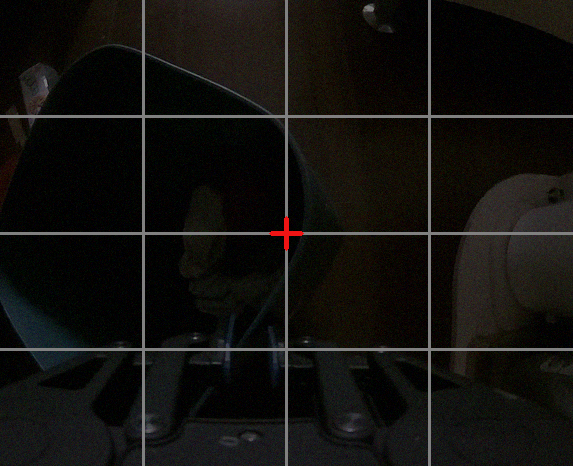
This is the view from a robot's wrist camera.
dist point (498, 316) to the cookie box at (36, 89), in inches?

32.5 inches.

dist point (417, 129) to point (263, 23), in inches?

11.8 inches.

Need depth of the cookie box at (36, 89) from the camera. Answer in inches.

16.9 inches.

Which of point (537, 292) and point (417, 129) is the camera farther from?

Point (417, 129).

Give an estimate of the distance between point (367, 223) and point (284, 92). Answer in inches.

9.0 inches.

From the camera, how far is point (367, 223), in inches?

18.8 inches.

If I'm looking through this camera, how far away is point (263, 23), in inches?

19.6 inches.

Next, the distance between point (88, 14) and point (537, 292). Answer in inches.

35.7 inches.

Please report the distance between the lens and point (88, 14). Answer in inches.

19.9 inches.

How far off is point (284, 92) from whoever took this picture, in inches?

19.3 inches.

